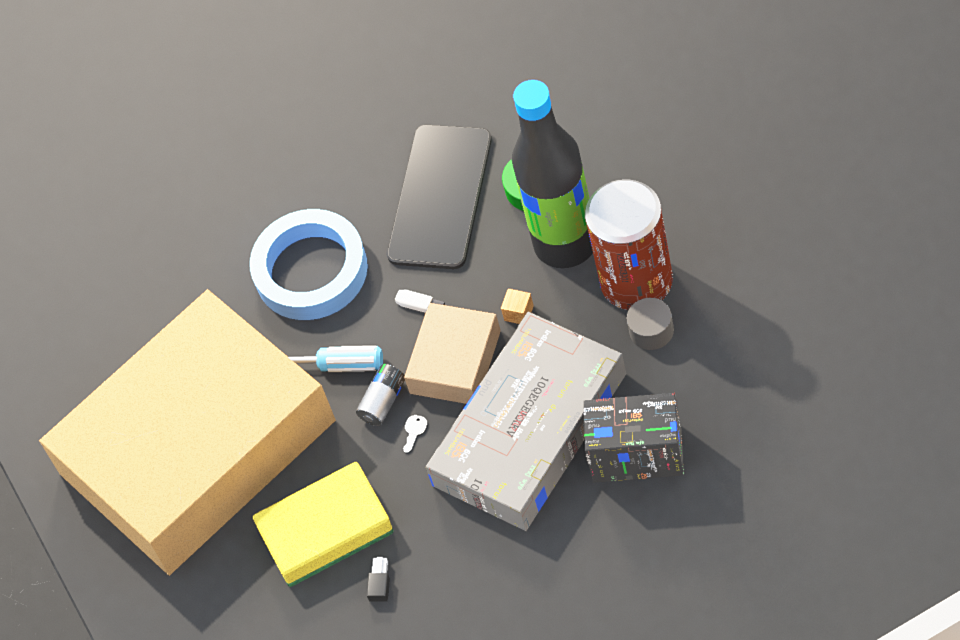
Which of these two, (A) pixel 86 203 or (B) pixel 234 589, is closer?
(B) pixel 234 589

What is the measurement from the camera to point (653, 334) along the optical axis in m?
2.376

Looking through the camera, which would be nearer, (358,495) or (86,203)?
(358,495)

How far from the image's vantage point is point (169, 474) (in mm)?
2331

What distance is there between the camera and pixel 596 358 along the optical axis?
7.735 ft

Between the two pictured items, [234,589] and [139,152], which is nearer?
[234,589]

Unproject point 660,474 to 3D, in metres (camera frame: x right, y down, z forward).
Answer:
(0.156, 0.134, 2.325)

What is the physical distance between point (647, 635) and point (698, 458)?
6.76 inches

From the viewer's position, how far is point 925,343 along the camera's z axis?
235.8 cm

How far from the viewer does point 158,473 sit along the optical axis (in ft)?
7.655

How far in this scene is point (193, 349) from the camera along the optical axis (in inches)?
94.24

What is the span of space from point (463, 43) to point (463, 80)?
44 mm

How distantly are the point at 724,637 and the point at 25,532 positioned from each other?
1432mm

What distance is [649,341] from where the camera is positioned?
238.4cm

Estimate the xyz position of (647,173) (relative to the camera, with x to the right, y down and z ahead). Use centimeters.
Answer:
(15.6, -13.6, 249.5)

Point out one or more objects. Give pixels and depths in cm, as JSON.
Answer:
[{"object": "battery", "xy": [380, 395], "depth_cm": 238.7}]

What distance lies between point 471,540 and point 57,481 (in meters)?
0.388

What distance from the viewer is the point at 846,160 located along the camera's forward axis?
8.100 feet
